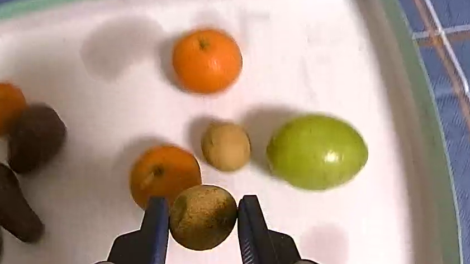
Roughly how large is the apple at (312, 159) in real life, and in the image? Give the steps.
True size ≈ 3.7 cm
Edges: (296, 187), (337, 118)
Size in the image = √((337 − 296)² + (187 − 118)²) = 80 px
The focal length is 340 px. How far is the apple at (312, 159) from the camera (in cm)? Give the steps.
Depth = focal length × true size ÷ size in the image = 340 × 3.7 ÷ 80 = 15.7 cm
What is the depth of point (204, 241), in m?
0.117
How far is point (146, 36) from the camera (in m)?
0.219
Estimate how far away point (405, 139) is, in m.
0.175
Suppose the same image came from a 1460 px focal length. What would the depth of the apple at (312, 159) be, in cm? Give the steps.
Depth = focal length × true size ÷ size in the image = 1460 × 3.7 ÷ 80 = 67.5 cm
